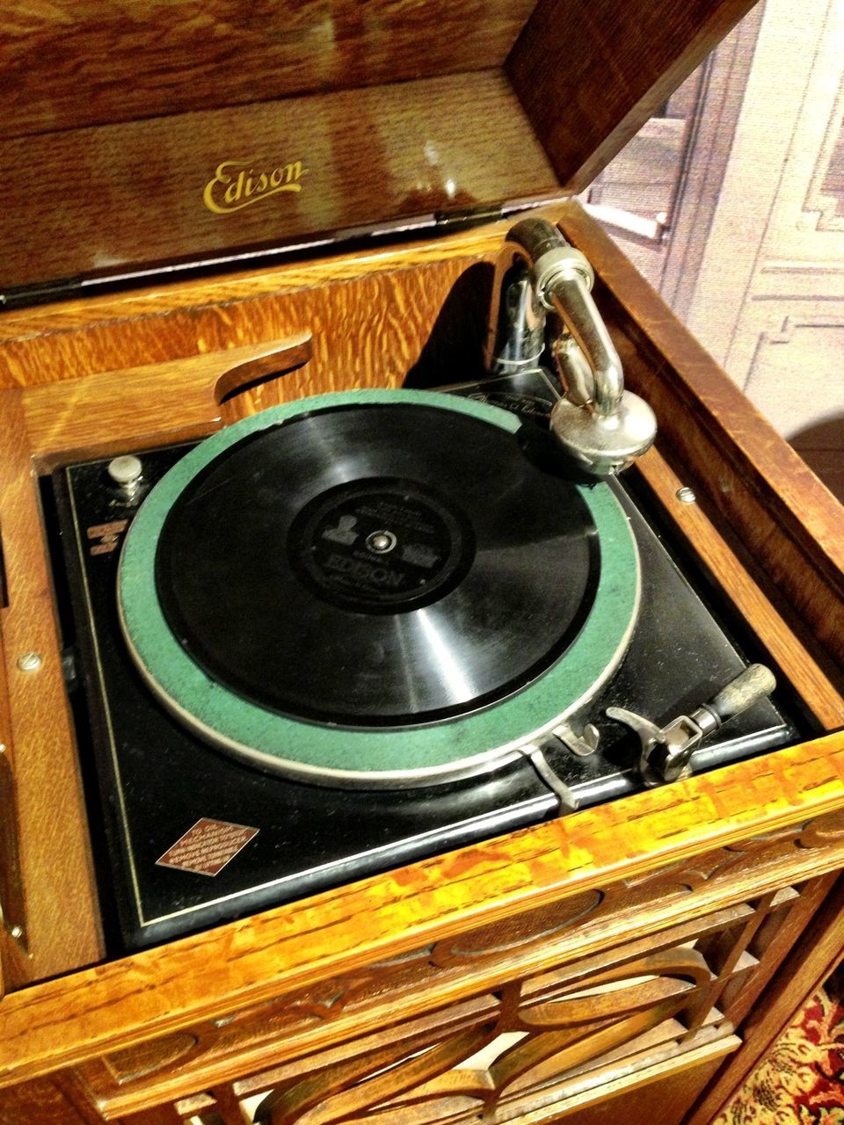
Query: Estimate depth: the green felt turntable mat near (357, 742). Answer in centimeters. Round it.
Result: Maybe 82 centimeters.
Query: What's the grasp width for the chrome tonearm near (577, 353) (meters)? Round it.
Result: 0.08 meters or so.
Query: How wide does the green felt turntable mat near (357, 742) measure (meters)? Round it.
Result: roughly 0.28 meters
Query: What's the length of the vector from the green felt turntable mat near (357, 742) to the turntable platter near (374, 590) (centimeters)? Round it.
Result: Roughly 11 centimeters in a straight line.
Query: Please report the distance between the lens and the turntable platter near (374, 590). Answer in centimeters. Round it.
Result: Depth: 90 centimeters.
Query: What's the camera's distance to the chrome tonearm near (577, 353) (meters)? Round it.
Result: I'd say 0.94 meters.
